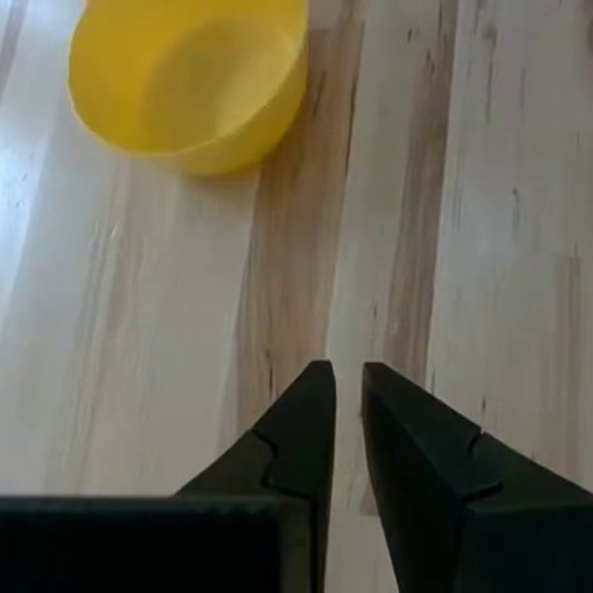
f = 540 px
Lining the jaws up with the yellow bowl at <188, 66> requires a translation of 2.8 in to the left and 3.1 in up.
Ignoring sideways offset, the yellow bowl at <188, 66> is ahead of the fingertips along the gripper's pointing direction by 8.8 in.
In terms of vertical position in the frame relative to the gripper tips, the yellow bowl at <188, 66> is further up.
